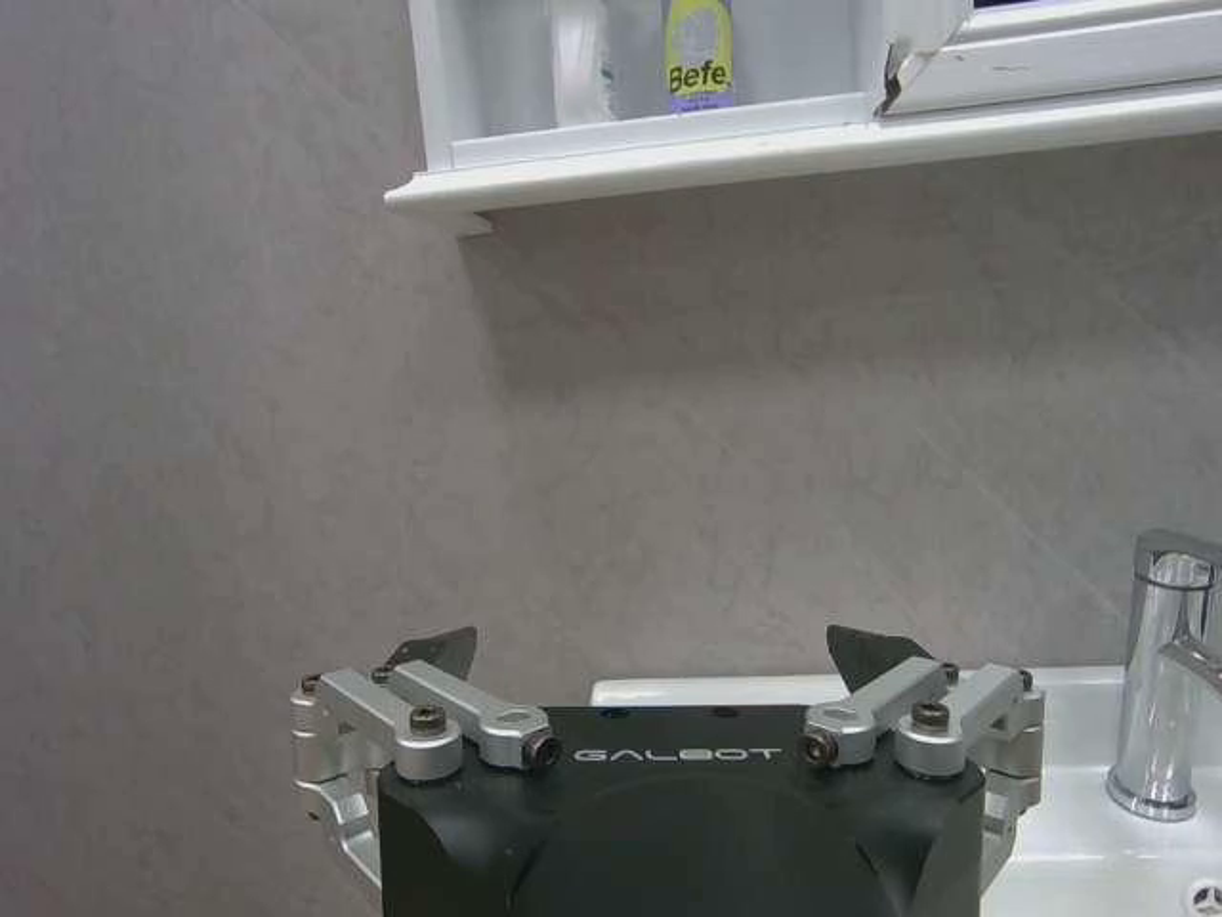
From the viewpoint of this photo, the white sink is 47 cm away.
